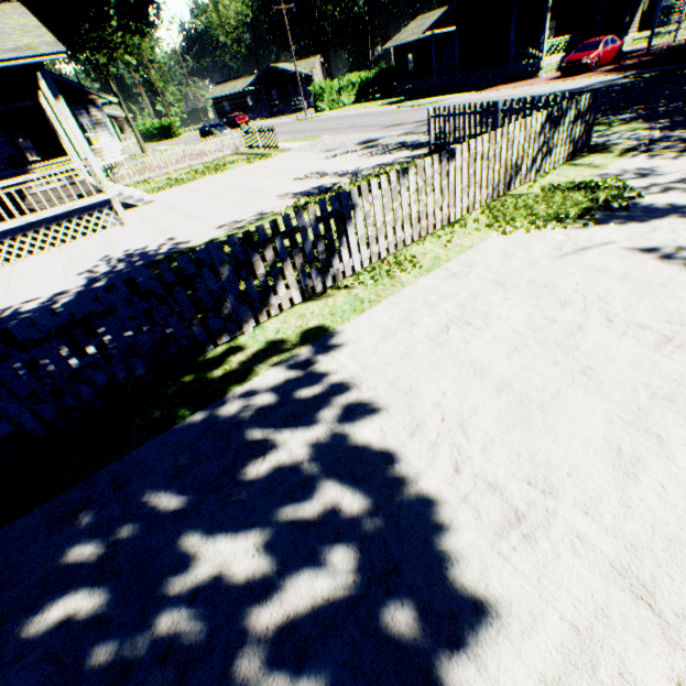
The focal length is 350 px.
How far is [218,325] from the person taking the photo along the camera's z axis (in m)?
4.61

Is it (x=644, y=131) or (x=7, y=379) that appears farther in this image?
(x=644, y=131)

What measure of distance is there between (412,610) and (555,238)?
5.46 metres

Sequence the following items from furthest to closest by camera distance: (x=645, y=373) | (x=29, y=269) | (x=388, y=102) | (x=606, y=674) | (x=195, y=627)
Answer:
(x=388, y=102) > (x=29, y=269) > (x=645, y=373) > (x=195, y=627) > (x=606, y=674)

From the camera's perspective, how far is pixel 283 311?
5.25 m

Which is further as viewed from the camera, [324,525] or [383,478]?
[383,478]

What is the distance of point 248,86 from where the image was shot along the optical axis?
59107mm

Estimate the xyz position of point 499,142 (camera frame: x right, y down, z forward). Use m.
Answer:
(2.93, -3.76, 6.55)

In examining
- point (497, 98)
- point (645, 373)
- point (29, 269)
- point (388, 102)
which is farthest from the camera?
point (388, 102)

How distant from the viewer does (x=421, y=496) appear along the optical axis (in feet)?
8.58

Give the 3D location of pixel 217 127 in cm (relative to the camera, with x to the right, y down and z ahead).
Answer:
(-1218, -2098, 3425)

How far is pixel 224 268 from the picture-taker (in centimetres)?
436

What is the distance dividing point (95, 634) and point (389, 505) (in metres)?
2.09

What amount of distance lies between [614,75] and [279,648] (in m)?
28.3

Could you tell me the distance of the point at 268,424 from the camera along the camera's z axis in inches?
137

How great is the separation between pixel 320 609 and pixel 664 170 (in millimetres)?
9369

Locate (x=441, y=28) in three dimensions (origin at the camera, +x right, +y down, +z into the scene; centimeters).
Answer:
(828, -2662, 2953)

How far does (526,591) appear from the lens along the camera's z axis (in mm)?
2041

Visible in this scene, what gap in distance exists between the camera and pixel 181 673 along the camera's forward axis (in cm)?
206

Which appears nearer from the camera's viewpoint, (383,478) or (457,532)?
(457,532)

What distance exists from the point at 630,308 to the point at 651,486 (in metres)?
2.23

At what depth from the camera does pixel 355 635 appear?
2.04m

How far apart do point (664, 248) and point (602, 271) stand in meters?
1.01
